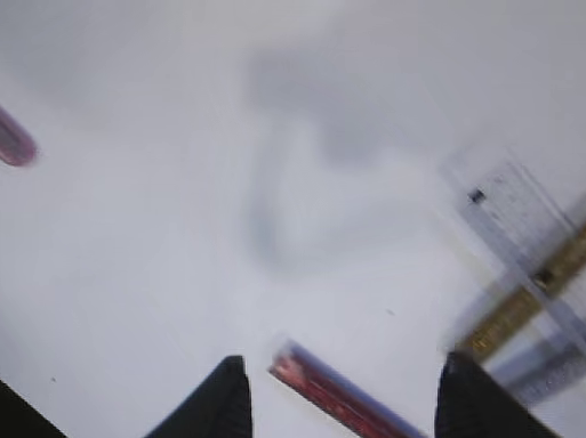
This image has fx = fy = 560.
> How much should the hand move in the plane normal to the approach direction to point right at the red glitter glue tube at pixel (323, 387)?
Left by 0.3 inches, down by 3.8 inches
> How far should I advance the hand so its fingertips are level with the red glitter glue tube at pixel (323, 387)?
4.7 inches
